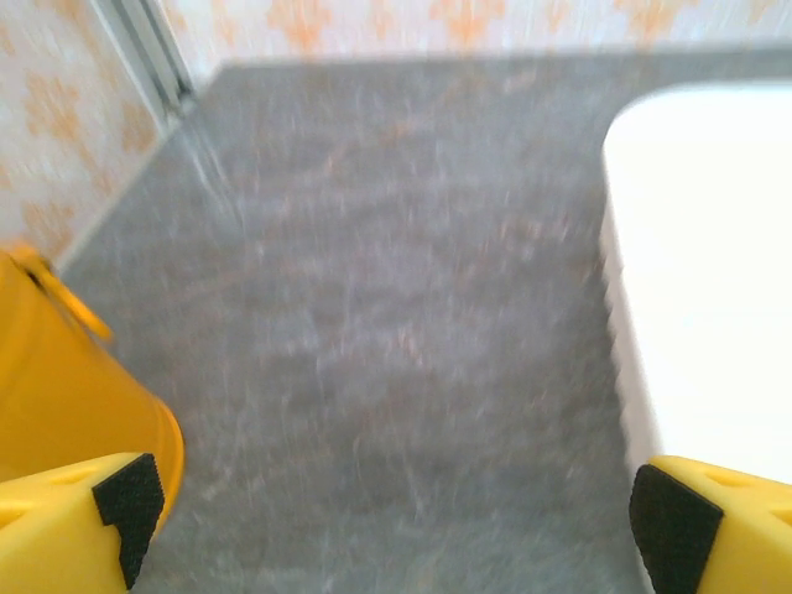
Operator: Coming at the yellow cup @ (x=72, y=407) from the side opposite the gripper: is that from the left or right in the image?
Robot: left
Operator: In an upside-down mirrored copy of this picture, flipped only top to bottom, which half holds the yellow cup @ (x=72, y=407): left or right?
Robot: left
